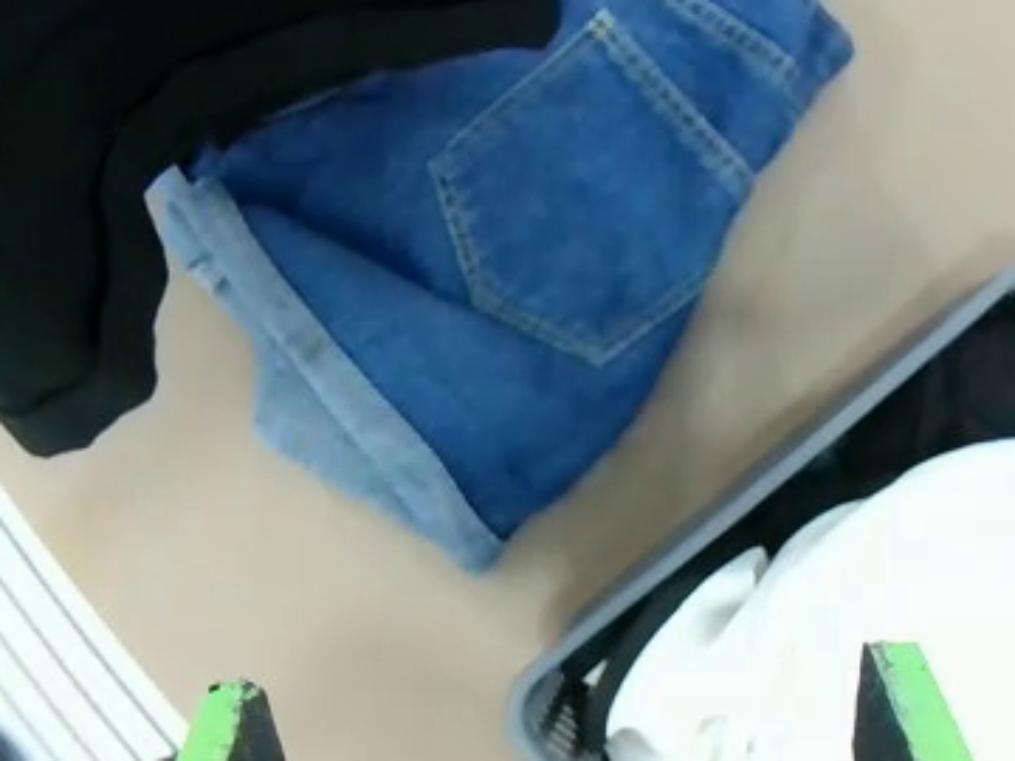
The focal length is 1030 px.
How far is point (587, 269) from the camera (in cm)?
44.8
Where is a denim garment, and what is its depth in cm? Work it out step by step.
Pixel: (460, 255)
Opposite edges: (256, 420), (821, 12)
Span in pixels = sqrt((821 - 256)**2 + (420 - 12)**2) = 697 px
Actual span ~ 31.6 cm
Depth = focal length * actual span / span in pixels = 1030 * 31.6 / 697 = 46.7 cm
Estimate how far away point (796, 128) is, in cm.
47.9
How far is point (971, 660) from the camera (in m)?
0.339
